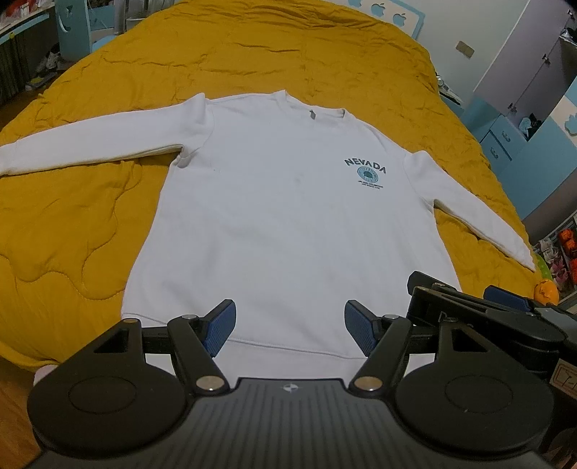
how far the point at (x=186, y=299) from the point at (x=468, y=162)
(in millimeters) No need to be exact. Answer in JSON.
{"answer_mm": 908}
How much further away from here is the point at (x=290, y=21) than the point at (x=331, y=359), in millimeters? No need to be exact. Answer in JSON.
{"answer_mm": 911}
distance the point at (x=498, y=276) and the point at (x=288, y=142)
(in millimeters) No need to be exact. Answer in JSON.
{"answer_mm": 545}
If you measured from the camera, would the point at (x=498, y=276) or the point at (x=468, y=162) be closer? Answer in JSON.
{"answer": "point at (x=498, y=276)"}
